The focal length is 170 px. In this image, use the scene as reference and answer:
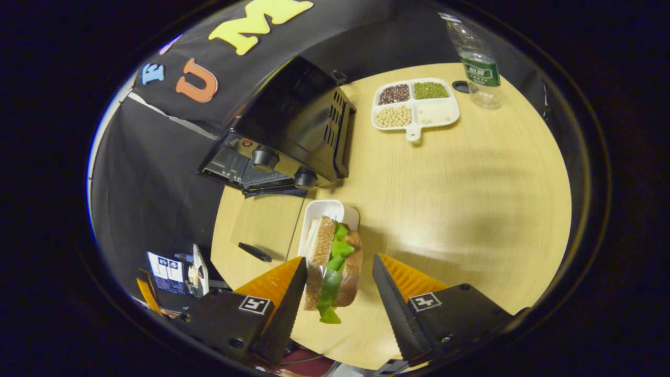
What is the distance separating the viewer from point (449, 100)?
0.192 m

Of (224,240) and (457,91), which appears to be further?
(224,240)

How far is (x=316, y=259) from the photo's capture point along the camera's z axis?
0.126 meters

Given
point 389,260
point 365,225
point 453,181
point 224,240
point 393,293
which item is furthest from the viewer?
point 224,240

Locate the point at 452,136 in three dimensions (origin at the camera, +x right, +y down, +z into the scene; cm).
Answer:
(16.8, -9.1, 19.0)

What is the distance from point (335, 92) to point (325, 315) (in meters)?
0.377

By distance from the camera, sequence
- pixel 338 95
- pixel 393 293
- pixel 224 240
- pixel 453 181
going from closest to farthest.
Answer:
pixel 393 293
pixel 453 181
pixel 338 95
pixel 224 240

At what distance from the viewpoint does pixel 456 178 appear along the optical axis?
173 millimetres

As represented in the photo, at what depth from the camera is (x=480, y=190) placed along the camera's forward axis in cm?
14.9

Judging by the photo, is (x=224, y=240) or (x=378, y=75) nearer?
(x=378, y=75)

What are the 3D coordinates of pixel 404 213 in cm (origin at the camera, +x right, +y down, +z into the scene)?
(8.7, 3.1, 20.1)

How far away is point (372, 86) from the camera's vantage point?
33.4 cm

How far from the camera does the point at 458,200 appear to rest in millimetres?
164

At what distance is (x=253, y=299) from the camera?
63 mm

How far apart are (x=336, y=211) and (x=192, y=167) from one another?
1223mm

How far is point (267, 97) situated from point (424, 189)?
23.9cm

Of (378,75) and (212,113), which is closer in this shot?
(378,75)

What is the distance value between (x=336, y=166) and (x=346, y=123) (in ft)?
0.349

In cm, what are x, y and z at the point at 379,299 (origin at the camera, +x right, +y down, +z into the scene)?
(5.5, 15.6, 17.0)

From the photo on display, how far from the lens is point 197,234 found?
93.3 centimetres

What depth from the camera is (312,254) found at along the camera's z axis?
131 millimetres

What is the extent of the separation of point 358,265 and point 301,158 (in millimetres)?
154

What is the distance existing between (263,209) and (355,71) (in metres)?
0.626
